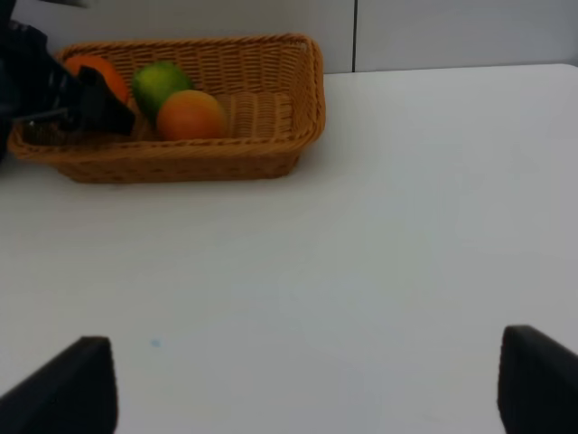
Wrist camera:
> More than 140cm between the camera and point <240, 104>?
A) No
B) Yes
A) No
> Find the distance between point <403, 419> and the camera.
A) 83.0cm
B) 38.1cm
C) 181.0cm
B) 38.1cm
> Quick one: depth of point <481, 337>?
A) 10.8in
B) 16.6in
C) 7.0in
B) 16.6in
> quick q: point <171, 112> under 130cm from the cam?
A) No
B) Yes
B) Yes
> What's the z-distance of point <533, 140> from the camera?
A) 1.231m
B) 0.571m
B) 0.571m
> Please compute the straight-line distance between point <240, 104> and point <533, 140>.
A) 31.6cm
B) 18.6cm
A) 31.6cm
